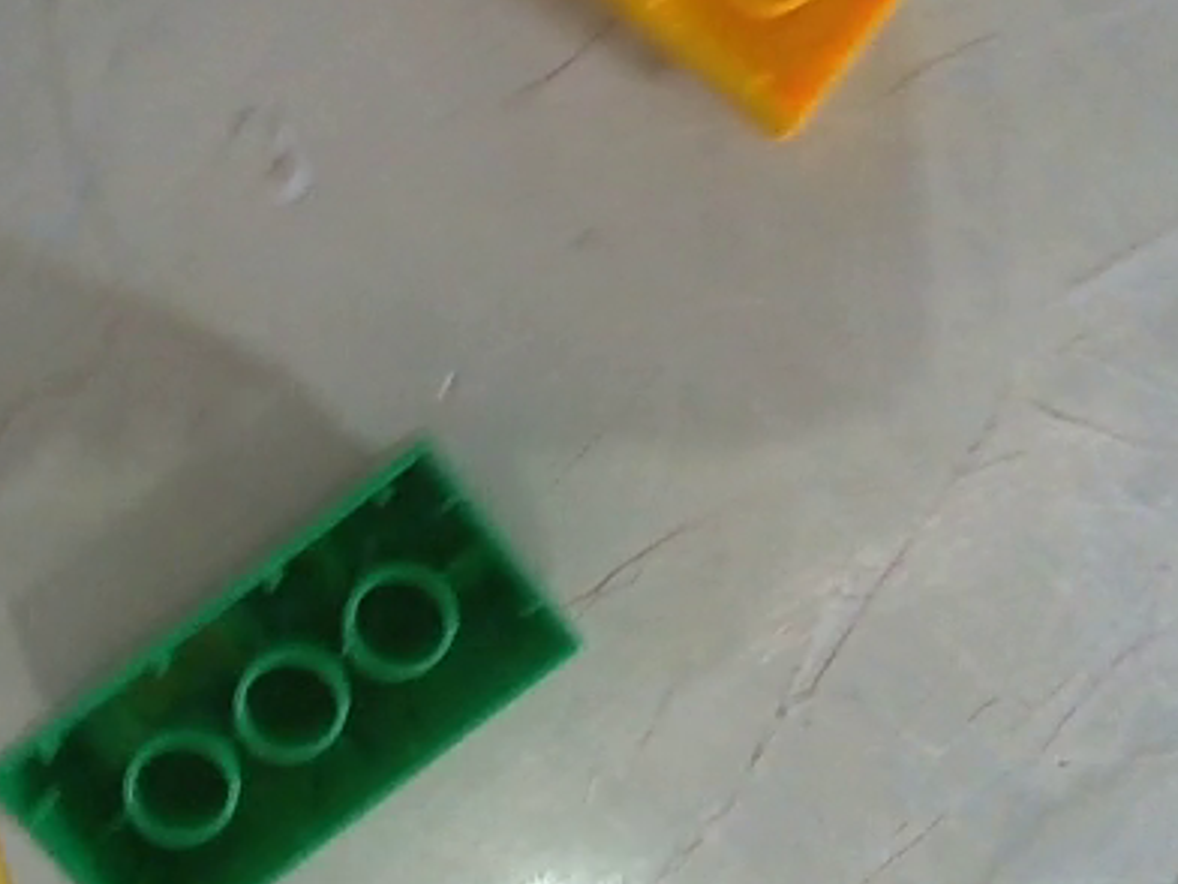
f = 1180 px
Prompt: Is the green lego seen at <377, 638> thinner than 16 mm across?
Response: No.

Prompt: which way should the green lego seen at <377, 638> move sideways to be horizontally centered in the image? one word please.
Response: right

